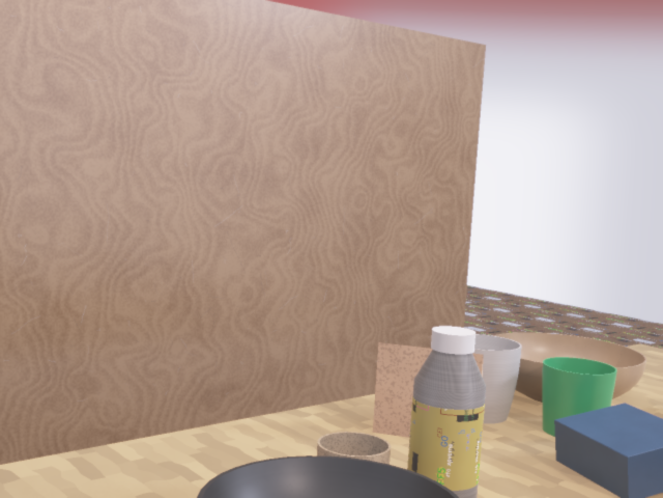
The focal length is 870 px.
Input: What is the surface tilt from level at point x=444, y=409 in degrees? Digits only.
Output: 89
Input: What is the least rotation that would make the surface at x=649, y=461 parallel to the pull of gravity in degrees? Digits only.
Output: 0
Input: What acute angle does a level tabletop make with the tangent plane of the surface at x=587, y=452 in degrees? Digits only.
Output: 81
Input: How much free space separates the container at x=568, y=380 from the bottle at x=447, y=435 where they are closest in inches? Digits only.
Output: 6
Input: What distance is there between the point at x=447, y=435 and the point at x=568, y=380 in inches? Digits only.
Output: 8
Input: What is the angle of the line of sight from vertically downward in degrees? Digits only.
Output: 84
